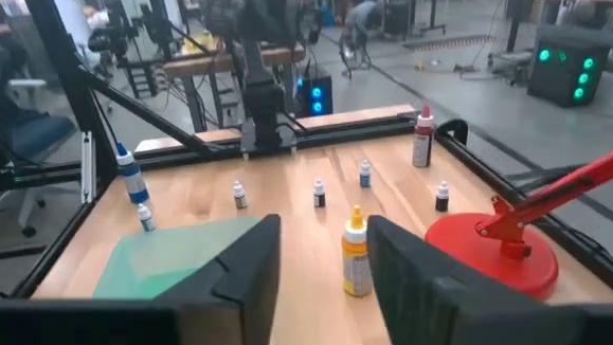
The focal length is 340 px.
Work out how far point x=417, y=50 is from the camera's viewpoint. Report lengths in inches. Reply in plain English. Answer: Point x=417, y=50 appears at a camera distance of 203.2 in.
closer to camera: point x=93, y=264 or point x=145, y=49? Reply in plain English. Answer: For point x=93, y=264 versus point x=145, y=49, closer to the camera is point x=93, y=264.
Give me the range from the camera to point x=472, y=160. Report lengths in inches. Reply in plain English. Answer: The camera is separated from point x=472, y=160 by 25.6 in.
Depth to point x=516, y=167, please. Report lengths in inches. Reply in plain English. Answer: Point x=516, y=167 appears at a camera distance of 95.0 in.
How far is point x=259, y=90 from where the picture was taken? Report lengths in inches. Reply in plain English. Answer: From where the picture was taken, point x=259, y=90 is about 28.0 in away.
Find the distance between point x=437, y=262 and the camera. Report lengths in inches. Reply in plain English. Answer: Seen from the camera, point x=437, y=262 lies at a depth of 2.9 in.
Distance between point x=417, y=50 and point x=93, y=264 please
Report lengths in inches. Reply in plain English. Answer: The distance separating point x=417, y=50 and point x=93, y=264 is roughly 213.2 in.
